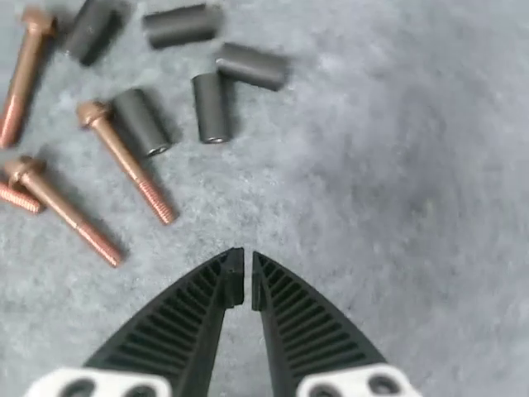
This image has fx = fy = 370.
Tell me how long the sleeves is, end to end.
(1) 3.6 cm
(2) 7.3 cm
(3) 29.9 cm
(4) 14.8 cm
(1)
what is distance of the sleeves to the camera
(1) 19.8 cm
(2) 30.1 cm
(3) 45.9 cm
(1)
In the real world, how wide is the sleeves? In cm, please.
1.5 cm
